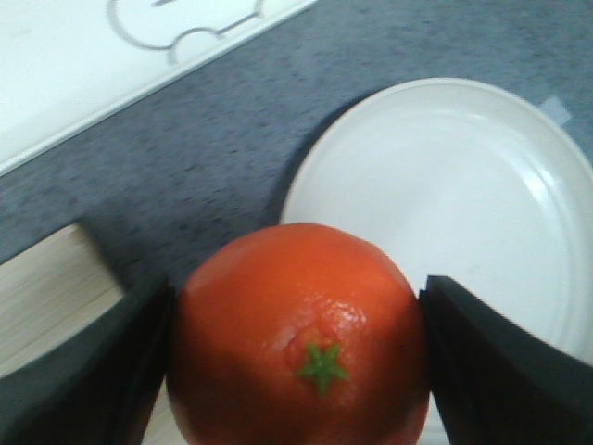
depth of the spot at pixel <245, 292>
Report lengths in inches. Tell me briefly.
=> Maybe 3.8 inches.
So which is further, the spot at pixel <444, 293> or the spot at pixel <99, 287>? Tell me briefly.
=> Farther: the spot at pixel <99, 287>
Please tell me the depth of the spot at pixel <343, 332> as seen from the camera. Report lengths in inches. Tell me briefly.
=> Roughly 3.6 inches.
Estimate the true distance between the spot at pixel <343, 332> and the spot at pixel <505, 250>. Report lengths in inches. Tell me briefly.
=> approx 8.3 inches
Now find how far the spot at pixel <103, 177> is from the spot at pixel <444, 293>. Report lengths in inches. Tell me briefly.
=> 7.1 inches or so.
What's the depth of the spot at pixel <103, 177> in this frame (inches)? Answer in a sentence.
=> It's roughly 8.8 inches from the lens.
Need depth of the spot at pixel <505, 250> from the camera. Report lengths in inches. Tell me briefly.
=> Close to 10.7 inches.
